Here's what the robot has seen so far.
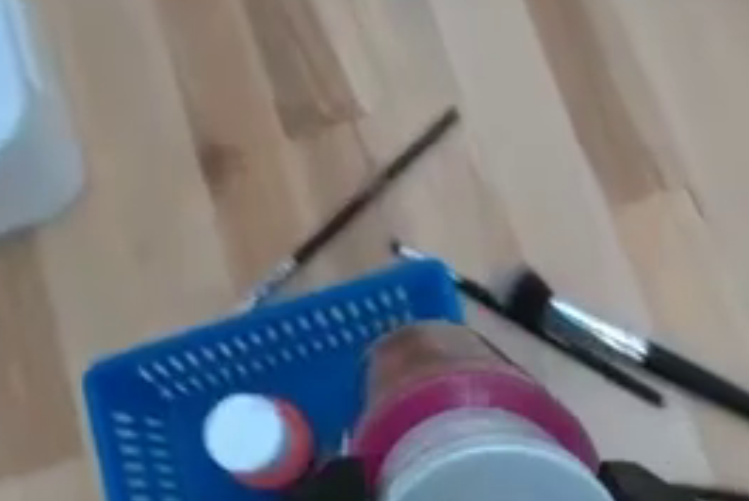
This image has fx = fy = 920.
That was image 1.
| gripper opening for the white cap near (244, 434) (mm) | 28 |
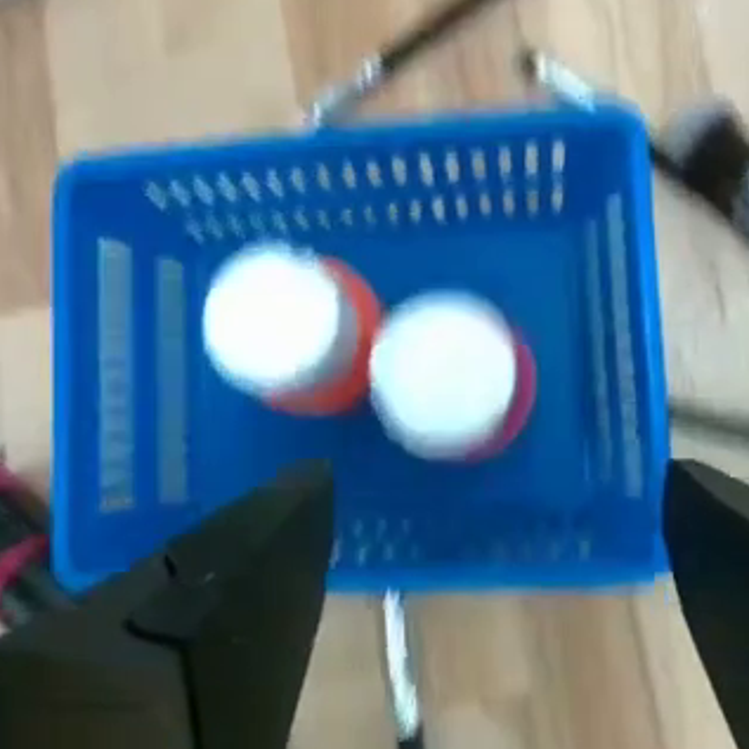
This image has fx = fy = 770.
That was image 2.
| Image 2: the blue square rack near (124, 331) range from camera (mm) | 224 |
